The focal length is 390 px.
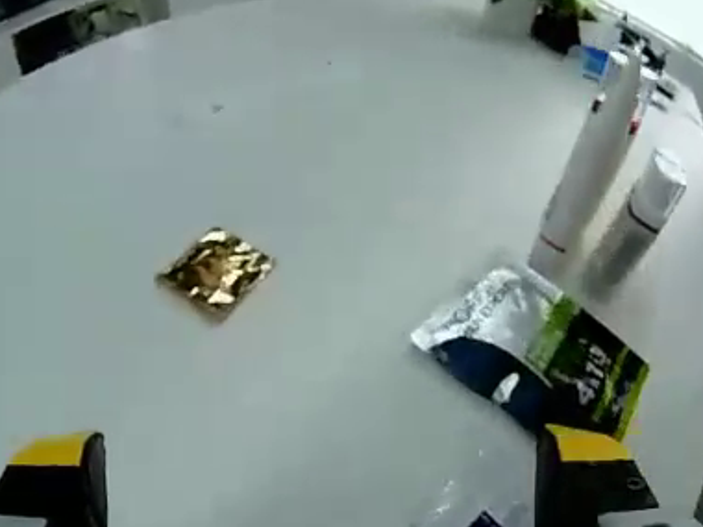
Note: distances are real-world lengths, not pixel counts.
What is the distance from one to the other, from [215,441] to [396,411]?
9.9 cm

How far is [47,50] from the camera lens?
1.78 m

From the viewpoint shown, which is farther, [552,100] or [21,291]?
[552,100]

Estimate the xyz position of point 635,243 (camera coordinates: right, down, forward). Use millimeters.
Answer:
(199, -14, 220)

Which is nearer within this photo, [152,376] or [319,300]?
[152,376]

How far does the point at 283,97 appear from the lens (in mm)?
434

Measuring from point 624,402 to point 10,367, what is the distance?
1.384 ft

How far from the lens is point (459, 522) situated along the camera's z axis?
0.16 m

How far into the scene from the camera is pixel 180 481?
164 mm

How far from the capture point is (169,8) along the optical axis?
1.89 m

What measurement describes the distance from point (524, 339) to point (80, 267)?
32.1 cm

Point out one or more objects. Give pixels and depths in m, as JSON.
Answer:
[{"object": "tube", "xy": [589, 158], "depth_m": 0.202}, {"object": "shorter bottle", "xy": [642, 215], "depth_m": 0.207}, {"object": "gold sachet", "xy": [217, 269], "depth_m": 0.257}]

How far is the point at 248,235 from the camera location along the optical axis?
280 mm

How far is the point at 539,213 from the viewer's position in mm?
331

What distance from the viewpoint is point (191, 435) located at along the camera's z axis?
0.18 m

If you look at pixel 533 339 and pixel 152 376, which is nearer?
pixel 152 376

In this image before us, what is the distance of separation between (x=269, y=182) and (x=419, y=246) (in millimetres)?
137

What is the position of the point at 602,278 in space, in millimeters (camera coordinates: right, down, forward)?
(192, 10, 254)
